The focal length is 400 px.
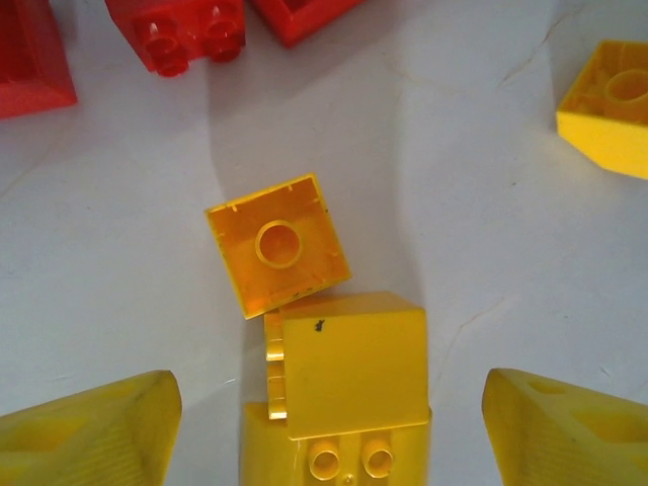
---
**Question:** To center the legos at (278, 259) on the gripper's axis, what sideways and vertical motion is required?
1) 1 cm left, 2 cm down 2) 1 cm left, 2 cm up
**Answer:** 2) 1 cm left, 2 cm up

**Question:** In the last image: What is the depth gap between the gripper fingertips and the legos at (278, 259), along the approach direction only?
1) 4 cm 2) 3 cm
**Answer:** 2) 3 cm

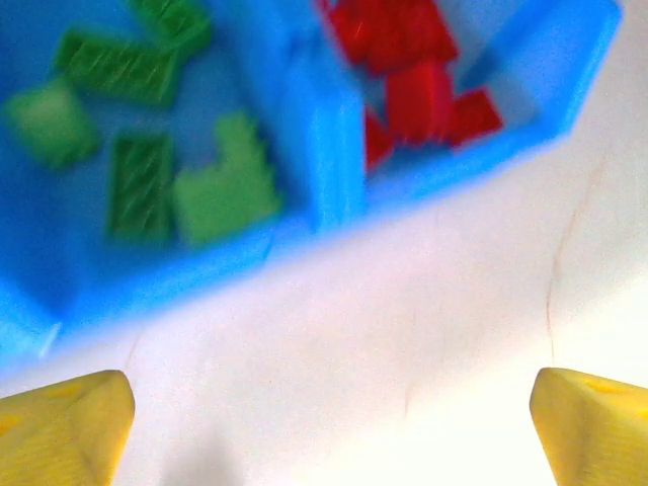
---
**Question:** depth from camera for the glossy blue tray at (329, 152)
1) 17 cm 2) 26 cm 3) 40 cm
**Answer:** 1) 17 cm

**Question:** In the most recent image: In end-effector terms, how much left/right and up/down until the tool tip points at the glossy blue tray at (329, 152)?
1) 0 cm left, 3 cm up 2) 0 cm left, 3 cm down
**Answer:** 1) 0 cm left, 3 cm up

